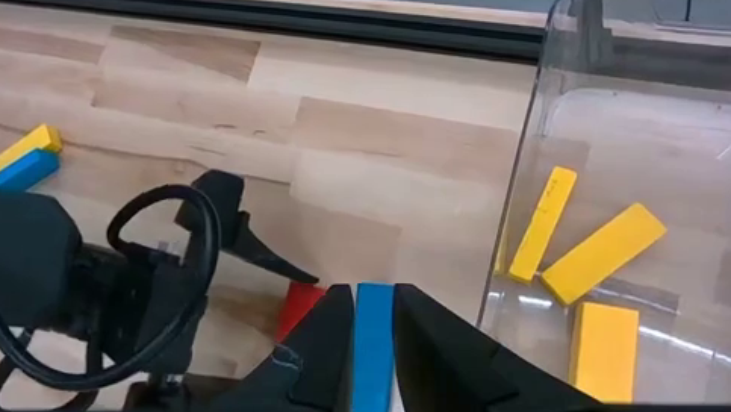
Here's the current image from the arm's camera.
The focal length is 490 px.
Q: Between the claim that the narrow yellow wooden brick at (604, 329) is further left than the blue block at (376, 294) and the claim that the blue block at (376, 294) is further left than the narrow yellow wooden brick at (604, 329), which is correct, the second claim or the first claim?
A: The second claim
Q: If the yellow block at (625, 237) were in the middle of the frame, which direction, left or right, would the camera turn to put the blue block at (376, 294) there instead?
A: Left
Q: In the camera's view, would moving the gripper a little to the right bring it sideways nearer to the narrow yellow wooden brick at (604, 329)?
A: Yes
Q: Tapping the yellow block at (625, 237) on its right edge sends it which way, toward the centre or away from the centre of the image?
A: Toward the centre
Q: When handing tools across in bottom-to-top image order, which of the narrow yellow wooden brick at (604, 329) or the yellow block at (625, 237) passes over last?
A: The yellow block
